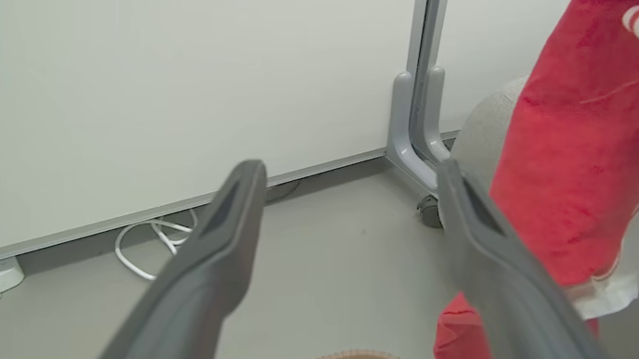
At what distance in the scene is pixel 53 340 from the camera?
656 mm

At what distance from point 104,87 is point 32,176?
0.158 m

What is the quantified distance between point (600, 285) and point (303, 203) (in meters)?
0.726

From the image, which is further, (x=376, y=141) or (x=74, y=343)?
(x=376, y=141)

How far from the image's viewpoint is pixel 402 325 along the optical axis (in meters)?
0.672

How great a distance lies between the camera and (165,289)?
7.6 cm

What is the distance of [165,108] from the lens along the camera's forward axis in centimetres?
67.2

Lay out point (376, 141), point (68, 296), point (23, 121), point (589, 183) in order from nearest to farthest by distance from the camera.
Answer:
point (589, 183)
point (23, 121)
point (68, 296)
point (376, 141)

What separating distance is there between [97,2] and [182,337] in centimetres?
59.9

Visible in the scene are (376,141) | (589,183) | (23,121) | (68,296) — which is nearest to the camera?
(589,183)

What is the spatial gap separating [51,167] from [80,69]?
0.148 metres

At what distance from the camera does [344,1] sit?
69.4 centimetres

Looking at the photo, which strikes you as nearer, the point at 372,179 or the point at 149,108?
the point at 149,108

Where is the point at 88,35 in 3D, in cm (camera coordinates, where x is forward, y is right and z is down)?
(57.8, -28.6, -18.0)

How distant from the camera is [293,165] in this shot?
833mm

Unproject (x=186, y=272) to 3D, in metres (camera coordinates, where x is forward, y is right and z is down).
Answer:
(0.079, -0.022, 0.015)

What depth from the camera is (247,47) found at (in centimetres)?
67.2

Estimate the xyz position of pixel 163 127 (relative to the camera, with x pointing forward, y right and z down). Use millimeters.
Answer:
(688, -227, -78)

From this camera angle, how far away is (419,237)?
81.9 centimetres

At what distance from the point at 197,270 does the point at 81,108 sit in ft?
2.065

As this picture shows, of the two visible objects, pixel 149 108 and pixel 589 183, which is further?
pixel 149 108

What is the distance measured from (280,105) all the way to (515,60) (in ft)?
1.771

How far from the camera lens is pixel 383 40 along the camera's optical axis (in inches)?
30.11
